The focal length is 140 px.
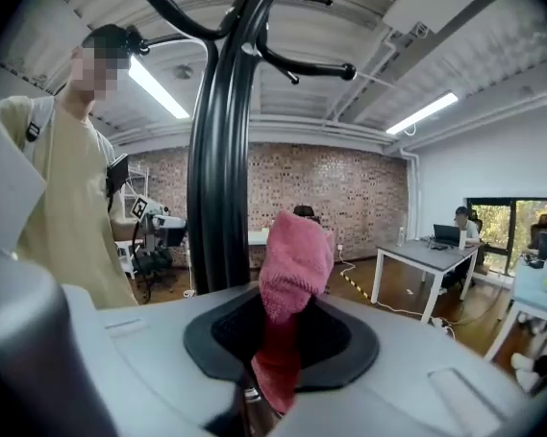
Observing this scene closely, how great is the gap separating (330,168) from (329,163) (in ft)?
0.315

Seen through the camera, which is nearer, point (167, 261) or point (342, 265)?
point (167, 261)

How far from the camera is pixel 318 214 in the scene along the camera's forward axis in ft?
8.511

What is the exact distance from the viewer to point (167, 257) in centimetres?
194.0

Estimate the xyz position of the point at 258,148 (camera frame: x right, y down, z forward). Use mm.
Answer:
(-292, -1275, 2481)

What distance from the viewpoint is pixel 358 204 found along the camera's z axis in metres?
2.613

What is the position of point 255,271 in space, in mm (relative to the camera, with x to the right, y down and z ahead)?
(-340, 967, 2586)

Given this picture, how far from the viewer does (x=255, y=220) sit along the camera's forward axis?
2.567 m

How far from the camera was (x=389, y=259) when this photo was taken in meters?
2.541

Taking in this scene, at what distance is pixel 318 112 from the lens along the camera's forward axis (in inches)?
87.89

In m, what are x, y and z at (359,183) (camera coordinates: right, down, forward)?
(1.714, -0.691, 2.588)

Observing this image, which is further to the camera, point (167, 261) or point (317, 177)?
point (317, 177)

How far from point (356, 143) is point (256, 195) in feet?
7.434

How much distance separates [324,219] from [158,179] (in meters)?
3.410

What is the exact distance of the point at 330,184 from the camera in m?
2.564

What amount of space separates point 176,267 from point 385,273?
3.844 m

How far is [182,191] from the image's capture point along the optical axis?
8.401 feet

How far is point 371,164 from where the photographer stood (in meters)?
2.576

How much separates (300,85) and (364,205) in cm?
244.8

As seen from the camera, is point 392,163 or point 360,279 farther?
point 392,163

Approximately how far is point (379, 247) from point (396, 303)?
2.631 feet
